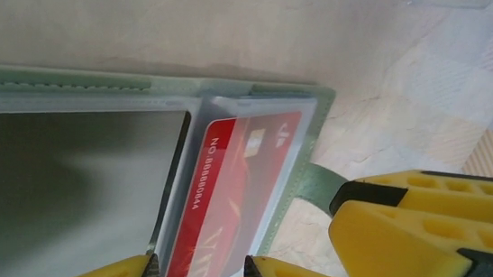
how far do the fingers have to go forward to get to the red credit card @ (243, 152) The red credit card @ (243, 152): 4.3 cm.
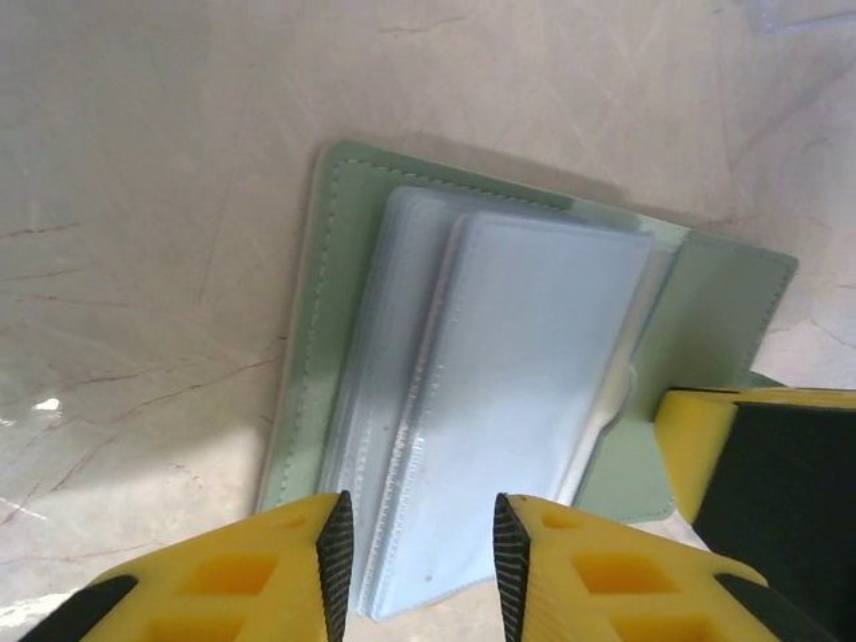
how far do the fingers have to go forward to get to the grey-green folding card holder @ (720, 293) The grey-green folding card holder @ (720, 293): 8.3 cm.
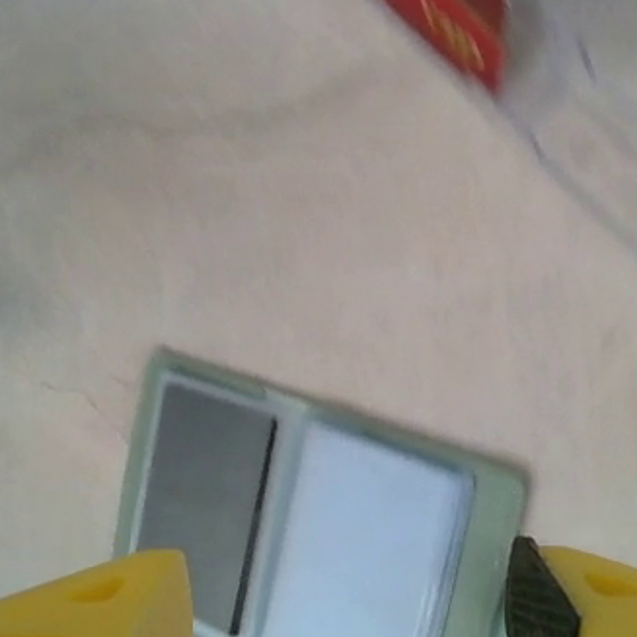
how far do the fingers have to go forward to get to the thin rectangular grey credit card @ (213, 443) The thin rectangular grey credit card @ (213, 443): 16.8 cm.
